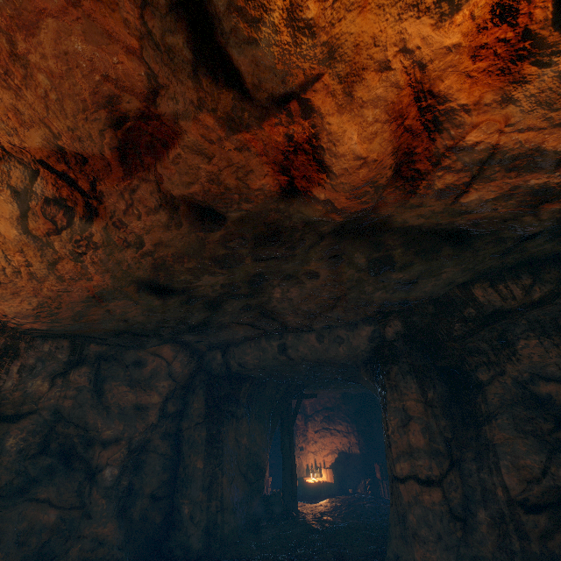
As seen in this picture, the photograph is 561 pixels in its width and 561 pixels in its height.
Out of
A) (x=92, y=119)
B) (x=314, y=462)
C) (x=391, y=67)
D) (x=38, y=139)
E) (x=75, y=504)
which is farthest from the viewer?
(x=314, y=462)

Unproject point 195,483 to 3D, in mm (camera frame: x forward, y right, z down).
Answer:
(7855, -2369, 5683)

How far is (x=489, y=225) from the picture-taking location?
3.78 meters

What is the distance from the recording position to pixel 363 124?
233 centimetres

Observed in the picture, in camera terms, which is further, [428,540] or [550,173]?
[428,540]

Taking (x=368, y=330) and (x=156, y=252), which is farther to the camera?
(x=368, y=330)

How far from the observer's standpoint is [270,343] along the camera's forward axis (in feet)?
27.9

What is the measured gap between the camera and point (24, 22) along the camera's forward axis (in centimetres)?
194

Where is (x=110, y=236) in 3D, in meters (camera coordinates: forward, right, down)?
(3.60, -2.19, -0.57)

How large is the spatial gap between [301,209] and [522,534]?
267 inches

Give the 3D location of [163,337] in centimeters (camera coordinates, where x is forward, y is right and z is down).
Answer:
(708, -295, 145)

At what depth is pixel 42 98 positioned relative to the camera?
2.32 metres

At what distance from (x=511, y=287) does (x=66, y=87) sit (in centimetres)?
695

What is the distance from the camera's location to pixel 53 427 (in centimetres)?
678

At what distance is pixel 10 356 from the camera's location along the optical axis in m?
5.86

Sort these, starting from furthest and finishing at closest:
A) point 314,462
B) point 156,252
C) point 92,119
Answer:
point 314,462 > point 156,252 > point 92,119

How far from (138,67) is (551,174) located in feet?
12.6

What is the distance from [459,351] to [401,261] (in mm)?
3153

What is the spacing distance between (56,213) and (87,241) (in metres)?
0.44

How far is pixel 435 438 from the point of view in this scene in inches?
236

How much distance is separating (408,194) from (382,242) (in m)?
1.19

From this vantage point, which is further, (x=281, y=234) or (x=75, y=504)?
(x=75, y=504)

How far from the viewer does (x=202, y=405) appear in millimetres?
8852
